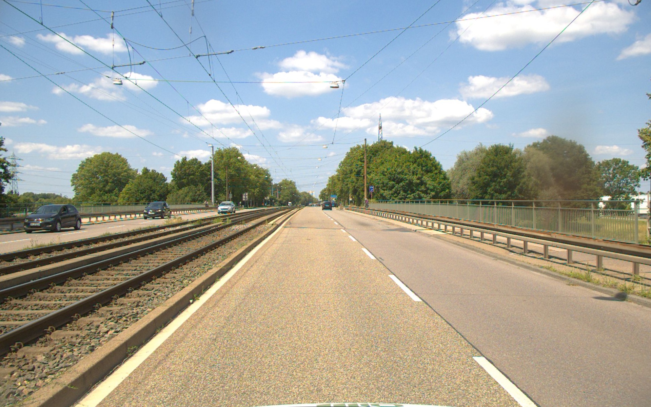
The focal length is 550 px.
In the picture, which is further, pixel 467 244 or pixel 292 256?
pixel 467 244

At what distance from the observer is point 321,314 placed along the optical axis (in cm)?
747

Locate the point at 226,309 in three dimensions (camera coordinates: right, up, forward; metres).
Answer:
(-1.46, -1.46, 7.66)

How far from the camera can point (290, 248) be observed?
17.1m

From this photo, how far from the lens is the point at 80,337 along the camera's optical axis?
18.3ft

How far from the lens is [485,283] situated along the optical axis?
34.7 feet

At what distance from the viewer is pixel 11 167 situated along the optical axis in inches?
1538

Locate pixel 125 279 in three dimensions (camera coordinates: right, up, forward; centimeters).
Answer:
(-384, -142, 1027)

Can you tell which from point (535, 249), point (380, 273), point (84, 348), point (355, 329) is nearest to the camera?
point (84, 348)

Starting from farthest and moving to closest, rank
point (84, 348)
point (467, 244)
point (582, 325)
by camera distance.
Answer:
point (467, 244), point (582, 325), point (84, 348)

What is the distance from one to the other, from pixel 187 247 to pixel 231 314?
1041 cm

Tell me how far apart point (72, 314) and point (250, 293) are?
3042 millimetres

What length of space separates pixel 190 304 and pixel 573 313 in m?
5.52

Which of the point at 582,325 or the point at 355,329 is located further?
the point at 582,325

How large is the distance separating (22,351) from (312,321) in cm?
323

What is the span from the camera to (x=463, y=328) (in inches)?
261

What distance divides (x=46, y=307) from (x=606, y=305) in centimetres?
826

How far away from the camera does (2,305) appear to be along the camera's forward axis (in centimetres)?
772

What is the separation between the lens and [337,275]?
36.8 feet

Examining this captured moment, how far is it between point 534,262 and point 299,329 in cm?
884

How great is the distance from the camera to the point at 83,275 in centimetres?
1042

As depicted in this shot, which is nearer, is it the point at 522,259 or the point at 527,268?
the point at 527,268

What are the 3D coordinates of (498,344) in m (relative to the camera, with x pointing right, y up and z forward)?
(1.85, -1.52, 6.04)
